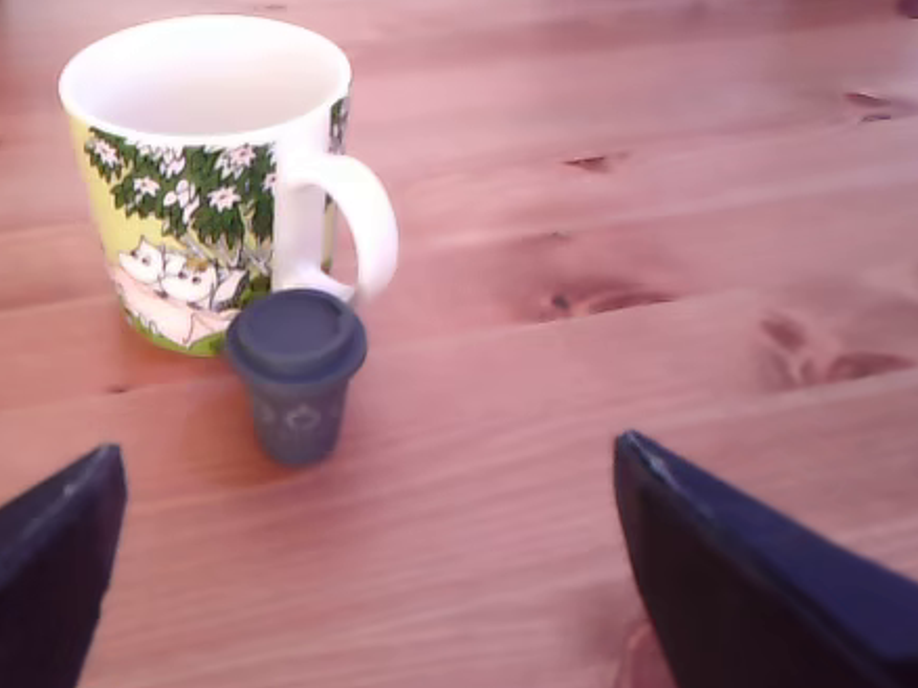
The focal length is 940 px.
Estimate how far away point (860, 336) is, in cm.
30.1
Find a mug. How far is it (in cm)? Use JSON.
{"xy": [206, 118], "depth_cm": 31.6}
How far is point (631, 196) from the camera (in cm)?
36.7
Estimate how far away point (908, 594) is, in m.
0.083
